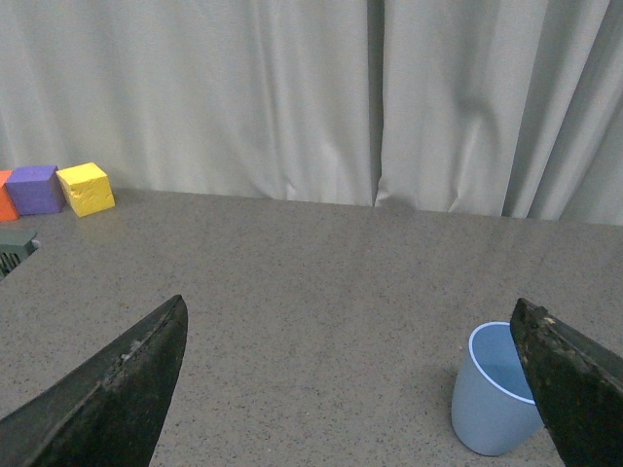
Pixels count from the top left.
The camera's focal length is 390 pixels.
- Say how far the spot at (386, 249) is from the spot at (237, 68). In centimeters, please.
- Approx. 36.1 centimetres
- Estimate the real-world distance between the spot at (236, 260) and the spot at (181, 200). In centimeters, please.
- Approx. 22.3 centimetres
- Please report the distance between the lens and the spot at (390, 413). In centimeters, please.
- Approx. 36.1 centimetres
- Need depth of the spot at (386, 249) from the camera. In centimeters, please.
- Approx. 59.9 centimetres
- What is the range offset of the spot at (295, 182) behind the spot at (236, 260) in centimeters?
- Approx. 13.7 centimetres
